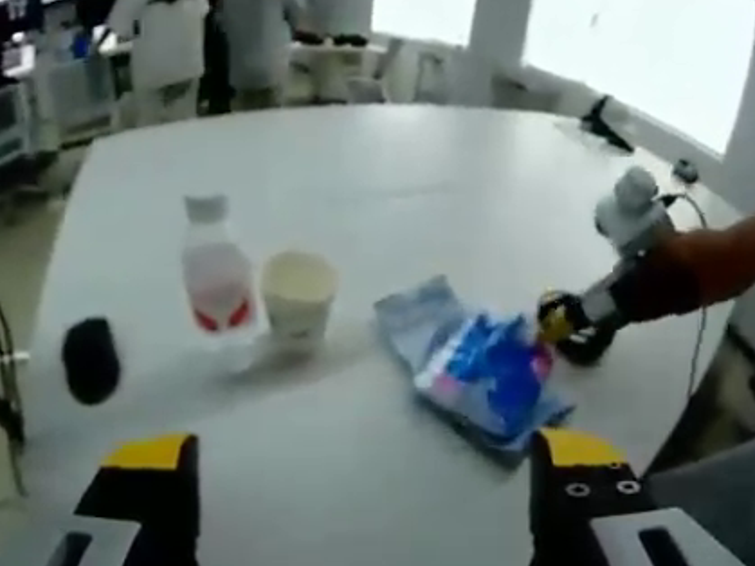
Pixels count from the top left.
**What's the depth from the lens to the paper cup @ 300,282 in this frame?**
~334 mm.

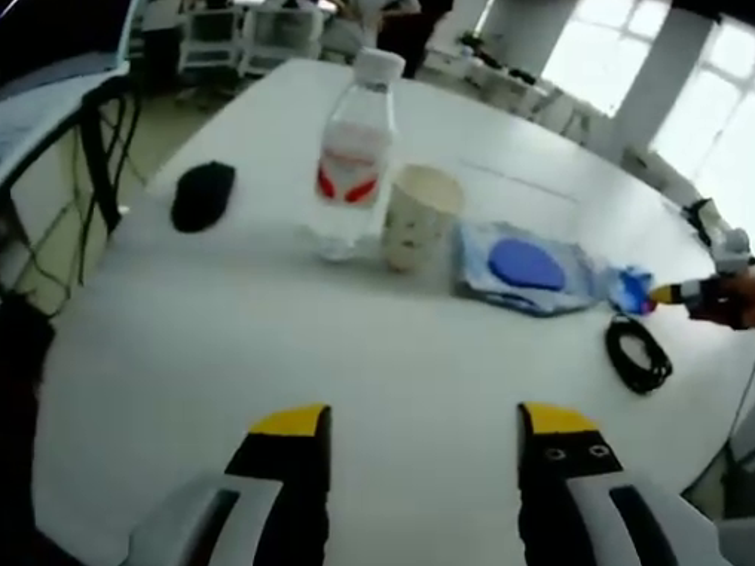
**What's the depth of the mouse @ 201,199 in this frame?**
~241 mm.

